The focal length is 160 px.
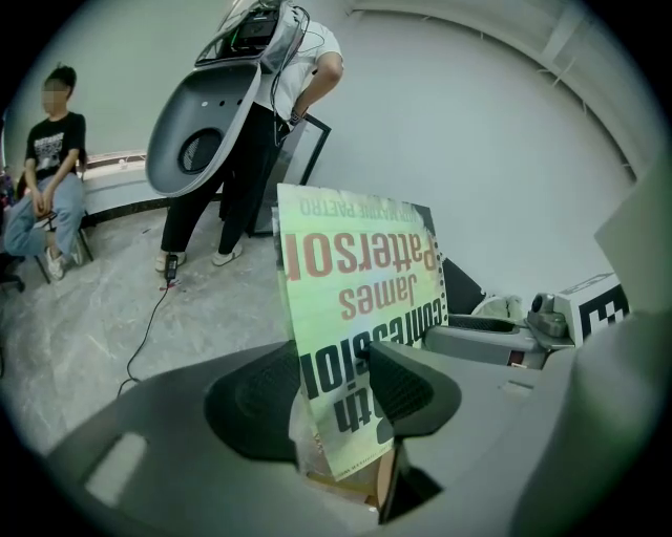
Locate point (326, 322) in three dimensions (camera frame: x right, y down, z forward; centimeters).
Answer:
(-0.6, 3.5, 9.1)

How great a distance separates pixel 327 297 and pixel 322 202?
0.195ft

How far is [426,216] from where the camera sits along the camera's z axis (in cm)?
13.7

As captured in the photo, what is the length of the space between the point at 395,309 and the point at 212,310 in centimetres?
90.4

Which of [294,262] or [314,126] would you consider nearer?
[294,262]

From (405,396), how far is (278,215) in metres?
0.112

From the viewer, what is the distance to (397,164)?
1.082 metres

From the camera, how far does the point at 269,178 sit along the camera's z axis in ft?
3.260

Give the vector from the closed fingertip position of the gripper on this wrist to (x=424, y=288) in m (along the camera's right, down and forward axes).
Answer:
(0.068, -0.032, 0.015)

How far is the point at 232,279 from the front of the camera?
34.31 inches

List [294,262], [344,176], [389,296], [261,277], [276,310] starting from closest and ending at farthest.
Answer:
[294,262] < [389,296] < [276,310] < [261,277] < [344,176]

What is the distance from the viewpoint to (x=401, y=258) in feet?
0.385

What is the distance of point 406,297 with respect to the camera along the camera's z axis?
11.6 centimetres

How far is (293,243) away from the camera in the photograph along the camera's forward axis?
88 mm

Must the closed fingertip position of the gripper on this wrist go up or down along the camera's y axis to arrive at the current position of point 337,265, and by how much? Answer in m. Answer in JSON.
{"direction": "up", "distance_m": 0.053}

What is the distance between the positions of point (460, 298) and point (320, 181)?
1606 millimetres

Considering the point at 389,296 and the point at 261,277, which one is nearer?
the point at 389,296

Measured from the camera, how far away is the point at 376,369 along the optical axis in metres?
0.081

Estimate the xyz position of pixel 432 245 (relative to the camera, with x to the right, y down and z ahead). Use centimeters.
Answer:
(9.0, -1.7, 13.6)

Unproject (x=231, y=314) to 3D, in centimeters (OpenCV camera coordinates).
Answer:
(-54.1, 25.9, 72.5)

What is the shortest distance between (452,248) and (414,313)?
4.223 ft

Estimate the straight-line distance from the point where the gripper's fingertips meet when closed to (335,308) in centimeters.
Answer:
3.2

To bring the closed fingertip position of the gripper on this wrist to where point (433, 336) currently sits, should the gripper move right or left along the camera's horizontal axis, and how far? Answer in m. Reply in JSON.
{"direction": "right", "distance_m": 0.074}

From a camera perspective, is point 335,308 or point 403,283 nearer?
point 335,308

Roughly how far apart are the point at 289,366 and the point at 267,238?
1.396m

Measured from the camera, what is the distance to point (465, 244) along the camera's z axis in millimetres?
1020

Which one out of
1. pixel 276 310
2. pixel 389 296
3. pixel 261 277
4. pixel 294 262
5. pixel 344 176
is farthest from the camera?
pixel 344 176
